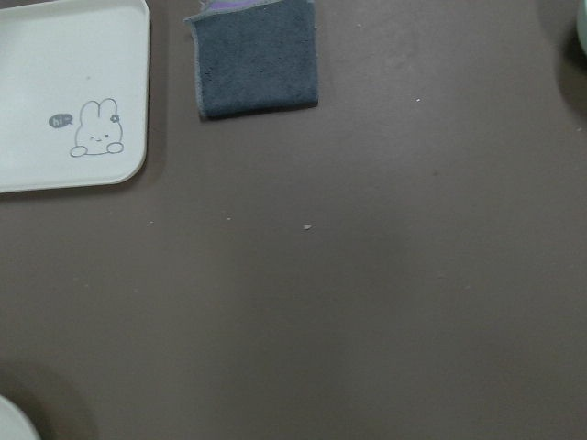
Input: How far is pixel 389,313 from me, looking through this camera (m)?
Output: 0.374m.
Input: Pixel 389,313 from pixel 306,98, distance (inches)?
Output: 8.6in.
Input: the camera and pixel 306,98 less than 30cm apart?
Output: No.
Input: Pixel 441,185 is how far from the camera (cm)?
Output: 38.9cm.
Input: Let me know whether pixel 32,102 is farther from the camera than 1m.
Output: No.
